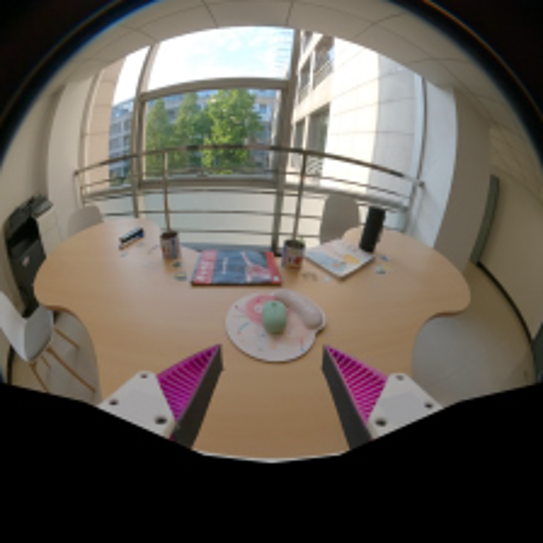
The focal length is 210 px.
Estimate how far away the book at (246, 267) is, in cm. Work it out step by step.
Physical size: about 27.8 cm
Edge pixels: (195, 267), (277, 267)
Size in the image = 277 - 195 = 82 px
Depth = focal length * physical size / size in the image = 210 * 27.8 / 82 = 71.2 cm
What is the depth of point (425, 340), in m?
0.476
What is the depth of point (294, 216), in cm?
201.4
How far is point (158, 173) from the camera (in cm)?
177.5
